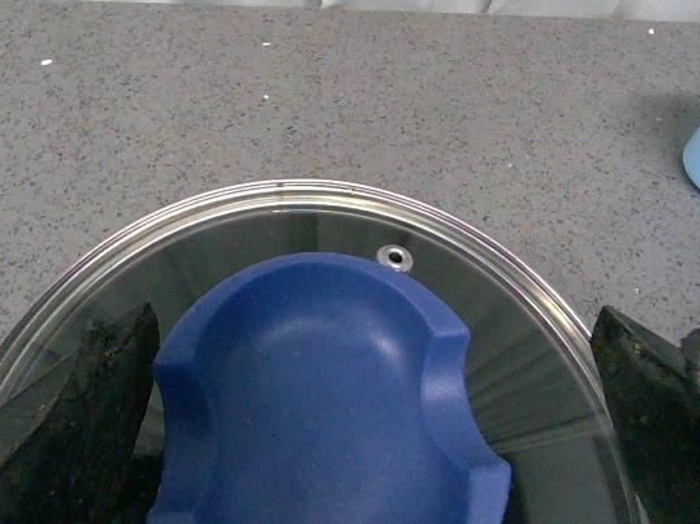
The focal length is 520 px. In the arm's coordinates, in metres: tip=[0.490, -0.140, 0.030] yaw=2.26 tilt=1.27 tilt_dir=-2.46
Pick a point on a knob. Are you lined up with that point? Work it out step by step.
Knob: at (323, 403)
Where the gripper would land if lowered straight down: (374, 324)
Error right in the image ≈ -0.010 m
Error up in the image ≈ -0.019 m
Image right, in the arm's axes = (cos(yaw), sin(yaw)) = (cos(2.26), sin(2.26)) = (-0.636, 0.772)
Image up, in the arm's axes = (-sin(yaw), cos(yaw)) = (-0.772, -0.636)
Move = error right · image right + error up · image up = -0.010 · (-0.636, 0.772) + (-0.019) · (-0.772, -0.636) = (0.021, 0.004) m
Target = tip + move = (0.490, -0.140) + (0.021, 0.004) = (0.511, -0.136) m
Distance to move = √(0.021² + 0.004²) = 0.021 m
Lined up (within 0.02 m)? 0.021 ≥ 0.02, so no
